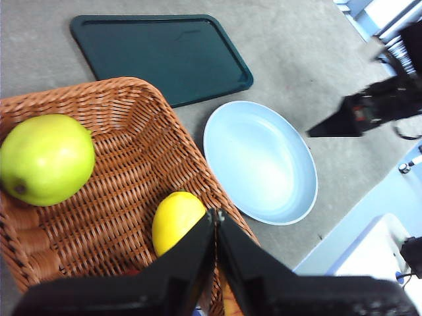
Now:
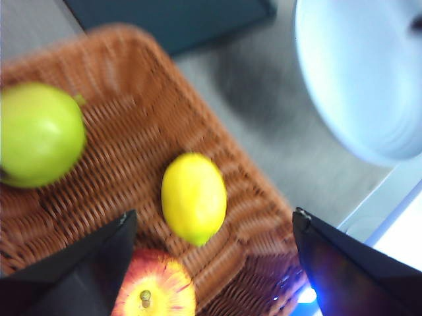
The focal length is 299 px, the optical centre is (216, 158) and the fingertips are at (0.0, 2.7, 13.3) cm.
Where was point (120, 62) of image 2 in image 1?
[127, 106]
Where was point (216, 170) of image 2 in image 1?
[203, 207]
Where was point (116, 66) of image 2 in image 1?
[122, 109]
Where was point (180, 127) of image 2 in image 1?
[173, 166]
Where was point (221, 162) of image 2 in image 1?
[207, 200]
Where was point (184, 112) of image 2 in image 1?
[179, 154]
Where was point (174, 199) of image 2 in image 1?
[167, 227]
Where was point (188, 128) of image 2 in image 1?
[181, 167]
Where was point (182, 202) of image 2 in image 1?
[175, 231]
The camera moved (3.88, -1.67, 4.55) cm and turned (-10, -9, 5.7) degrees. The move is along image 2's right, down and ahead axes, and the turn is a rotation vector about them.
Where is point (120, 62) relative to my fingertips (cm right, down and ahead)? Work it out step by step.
Match in image 1: (127, 106)
Lens distortion: small
With the camera's turn undone = (127, 106) rotated by (10, 9, -5.7) degrees = (166, 60)
Parallax in x = 166 - 120 = 46 px
Pixels from centre = 166 - 216 = -50 px
Depth = (focal length * move right - pixels from centre * move ahead) / parallax = (299 * 3.88 - (-50) * 4.55) / 46 = (1160.12 - (-227.5)) / 46 = 1387.62 / 46 = 30.2 cm
Right of the camera ≈ -9.5 cm
Down from the camera ≈ -9.7 cm
From the fingertips = (right, down, depth) - fingertips = (-9.5, -9.7, 30.2) - (0.0, 2.7, 13.3) = (-9.5, -12.4, 16.9) cm
If I closed now, would that point be between the fingertips? no
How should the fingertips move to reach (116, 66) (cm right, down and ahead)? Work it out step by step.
Match in image 1: (122, 109)
Lens distortion: small
With the camera's turn undone = (122, 109) rotated by (10, 9, -5.7) degrees = (162, 64)
Parallax in x = 162 - 116 = 46 px
Pixels from centre = 162 - 216 = -54 px
Depth = (focal length * move right - pixels from centre * move ahead) / parallax = (299 * 3.88 - (-54) * 4.55) / 46 = (1160.12 - (-245.7)) / 46 = 1405.82 / 46 = 30.6 cm
Right of the camera = (x - centre x) * depth / focal length = (116 - 216) * 30.6 / 299 = -10.2 cm
Down from the camera = (y - centre y) * depth / focal length = (66 - 158) * 30.6 / 299 = -9.4 cm
From the fingertips = (right, down, depth) - fingertips = (-10.2, -9.4, 30.6) - (0.0, 2.7, 13.3) = (-10.2, -12.1, 17.3) cm
If I closed now, would that point be between the fingertips? no
